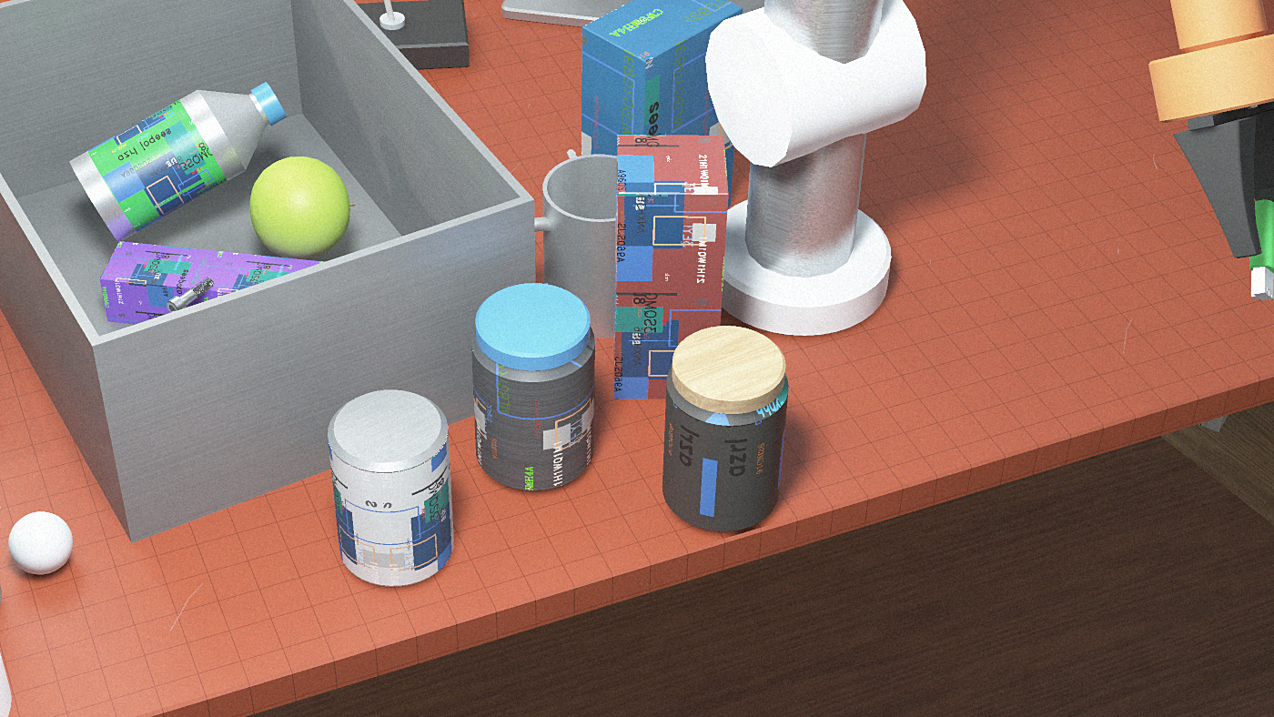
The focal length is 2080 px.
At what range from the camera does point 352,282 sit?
4.340ft

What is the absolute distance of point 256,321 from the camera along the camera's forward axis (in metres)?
1.300

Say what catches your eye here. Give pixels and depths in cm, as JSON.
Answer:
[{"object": "plug", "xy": [1267, 257], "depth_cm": 111.4}, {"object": "bottle", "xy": [175, 156], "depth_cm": 150.0}]

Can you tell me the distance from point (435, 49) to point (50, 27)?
1.118ft

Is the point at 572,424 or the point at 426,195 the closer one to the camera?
the point at 572,424

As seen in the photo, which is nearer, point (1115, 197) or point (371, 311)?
point (371, 311)

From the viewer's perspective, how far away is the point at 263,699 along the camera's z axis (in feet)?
4.211

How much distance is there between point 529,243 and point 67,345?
0.304 m

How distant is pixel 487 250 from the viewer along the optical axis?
4.488 ft

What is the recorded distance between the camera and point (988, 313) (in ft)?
5.089

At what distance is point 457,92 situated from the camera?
175.5 centimetres

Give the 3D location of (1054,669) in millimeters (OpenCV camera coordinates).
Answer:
(482, 359, 2409)

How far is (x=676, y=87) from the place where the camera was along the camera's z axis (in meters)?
1.510

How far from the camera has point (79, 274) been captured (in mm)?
1558

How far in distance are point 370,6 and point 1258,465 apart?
1408 mm

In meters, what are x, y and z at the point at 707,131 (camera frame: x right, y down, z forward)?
(0.053, -0.171, 1.568)

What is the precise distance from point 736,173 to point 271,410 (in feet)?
1.607

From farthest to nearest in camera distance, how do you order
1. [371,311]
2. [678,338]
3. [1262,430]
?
1. [1262,430]
2. [678,338]
3. [371,311]
